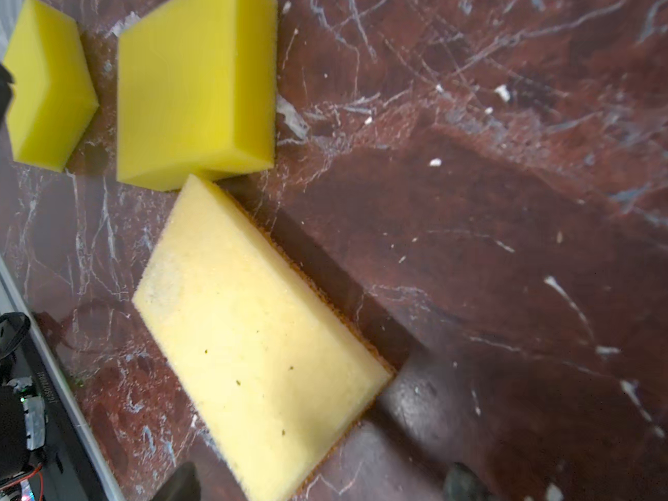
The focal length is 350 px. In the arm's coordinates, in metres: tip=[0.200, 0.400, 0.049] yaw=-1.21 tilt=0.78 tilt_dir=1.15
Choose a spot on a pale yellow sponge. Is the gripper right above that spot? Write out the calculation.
Pale yellow sponge: at (259, 342)
Spot straight below the gripper: (374, 432)
Gap right in the picture: about -0.036 m
Gap up in the picture: about 0.031 m
Picture right, in the arm's axes = (cos(yaw), sin(yaw)) = (cos(-1.21), sin(-1.21)) = (0.353, -0.936)
Picture up, in the arm's axes = (-sin(yaw), cos(yaw)) = (0.936, 0.353)
Move = gap right * picture right + gap up * picture up = -0.036 * (0.353, -0.936) + 0.031 * (0.936, 0.353) = (0.016, 0.045) m
New position = tip + move = (0.200, 0.400) + (0.016, 0.045) = (0.216, 0.445) m
Distance to move = sqrt(0.016^2 + 0.045^2) = 0.048 m
Lined up (within 0.02 m)? 0.048 >= 0.02, so no
